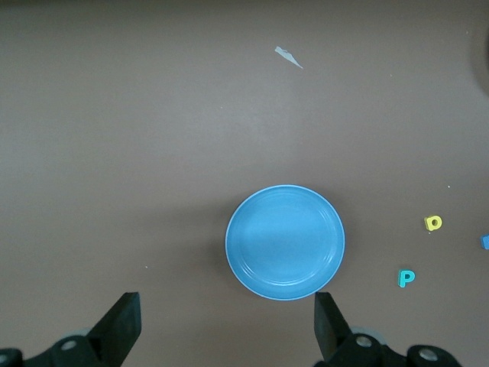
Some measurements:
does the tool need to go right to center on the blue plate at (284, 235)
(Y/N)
Y

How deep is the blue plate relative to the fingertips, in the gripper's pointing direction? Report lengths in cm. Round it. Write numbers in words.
Thirty-four centimetres

